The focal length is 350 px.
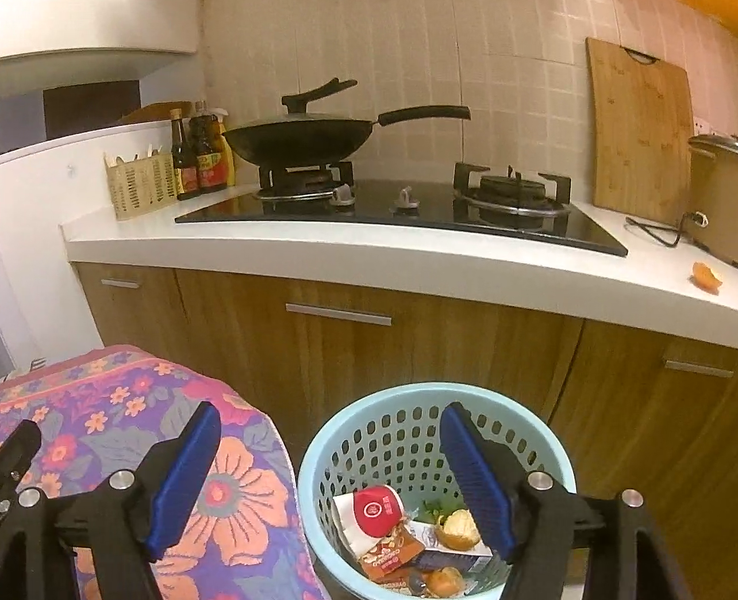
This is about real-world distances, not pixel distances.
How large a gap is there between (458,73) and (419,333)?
0.710m

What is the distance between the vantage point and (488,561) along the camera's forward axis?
1.148 feet

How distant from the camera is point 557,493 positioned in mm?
68

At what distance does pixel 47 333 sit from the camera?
1.866ft

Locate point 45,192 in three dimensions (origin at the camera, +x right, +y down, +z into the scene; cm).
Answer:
(-71.6, -26.3, 52.1)

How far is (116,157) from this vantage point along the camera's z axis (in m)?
0.691

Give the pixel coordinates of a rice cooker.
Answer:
(737, 204)

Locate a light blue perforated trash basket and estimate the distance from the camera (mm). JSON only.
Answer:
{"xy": [506, 401], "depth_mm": 378}

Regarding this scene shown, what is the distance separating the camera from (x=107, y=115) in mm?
891

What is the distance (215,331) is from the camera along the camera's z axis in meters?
0.552

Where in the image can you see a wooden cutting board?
(643, 130)

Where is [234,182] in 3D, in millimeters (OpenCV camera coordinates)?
(-419, -381, 1026)

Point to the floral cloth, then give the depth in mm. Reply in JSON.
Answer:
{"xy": [231, 498], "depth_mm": 212}

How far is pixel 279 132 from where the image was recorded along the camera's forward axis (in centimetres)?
56.0

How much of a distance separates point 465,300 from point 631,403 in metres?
0.280

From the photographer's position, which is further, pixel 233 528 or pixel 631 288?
pixel 631 288

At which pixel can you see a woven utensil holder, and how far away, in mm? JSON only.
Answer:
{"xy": [142, 184], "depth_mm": 722}

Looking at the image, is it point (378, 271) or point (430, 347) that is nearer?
point (378, 271)

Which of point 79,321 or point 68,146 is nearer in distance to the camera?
point 68,146

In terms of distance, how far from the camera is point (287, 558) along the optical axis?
0.187 m

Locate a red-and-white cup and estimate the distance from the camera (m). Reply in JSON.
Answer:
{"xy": [372, 513], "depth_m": 0.346}

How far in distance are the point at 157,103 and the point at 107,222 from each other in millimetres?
420

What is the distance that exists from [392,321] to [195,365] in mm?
415
